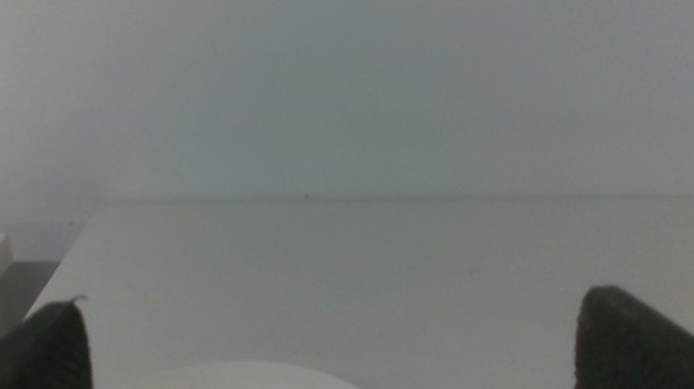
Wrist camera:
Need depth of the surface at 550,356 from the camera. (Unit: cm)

Roughly 47.2 centimetres

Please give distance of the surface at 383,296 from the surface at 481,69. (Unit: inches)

Roughly 8.1 inches

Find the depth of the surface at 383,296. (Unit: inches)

Roughly 20.9 inches

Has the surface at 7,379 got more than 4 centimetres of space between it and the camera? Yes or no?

Yes

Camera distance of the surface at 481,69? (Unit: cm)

Roughly 62.3 centimetres

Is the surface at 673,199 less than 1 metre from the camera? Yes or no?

Yes

